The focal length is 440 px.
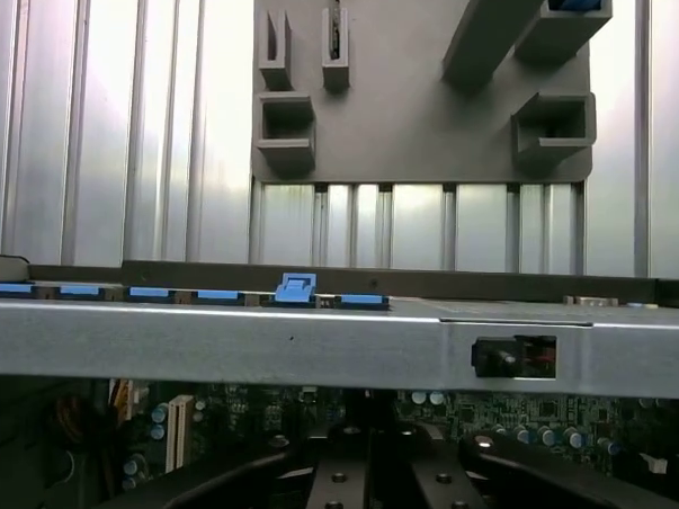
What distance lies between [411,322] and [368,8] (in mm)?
253

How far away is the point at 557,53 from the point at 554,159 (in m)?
0.07

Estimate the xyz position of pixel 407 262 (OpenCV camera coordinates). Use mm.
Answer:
(42, 5, 276)

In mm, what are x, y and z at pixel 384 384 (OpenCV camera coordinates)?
(11, 30, 103)

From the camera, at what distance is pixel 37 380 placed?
7.55 inches

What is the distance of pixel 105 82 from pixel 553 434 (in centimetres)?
35.2

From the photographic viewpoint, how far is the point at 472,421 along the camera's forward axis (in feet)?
0.82

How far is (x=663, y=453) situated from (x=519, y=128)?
0.659 ft

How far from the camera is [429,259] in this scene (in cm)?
27.6

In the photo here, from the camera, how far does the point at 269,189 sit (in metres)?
0.28

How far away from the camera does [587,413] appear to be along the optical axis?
0.810ft

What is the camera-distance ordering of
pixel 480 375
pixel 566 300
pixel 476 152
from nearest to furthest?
pixel 480 375 < pixel 566 300 < pixel 476 152

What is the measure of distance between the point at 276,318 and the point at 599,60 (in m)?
0.29

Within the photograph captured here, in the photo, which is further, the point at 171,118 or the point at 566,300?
the point at 171,118

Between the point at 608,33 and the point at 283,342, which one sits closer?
the point at 283,342

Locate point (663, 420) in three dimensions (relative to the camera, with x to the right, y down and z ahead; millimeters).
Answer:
(183, 94, 245)

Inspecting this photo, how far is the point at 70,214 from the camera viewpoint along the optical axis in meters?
0.29

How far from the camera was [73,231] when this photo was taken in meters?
0.29

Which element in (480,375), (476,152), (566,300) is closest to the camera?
(480,375)

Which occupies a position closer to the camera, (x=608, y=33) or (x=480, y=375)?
(x=480, y=375)

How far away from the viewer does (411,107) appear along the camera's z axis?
0.28 meters

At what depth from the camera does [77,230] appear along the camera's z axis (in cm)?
28.6

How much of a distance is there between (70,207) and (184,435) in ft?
0.54
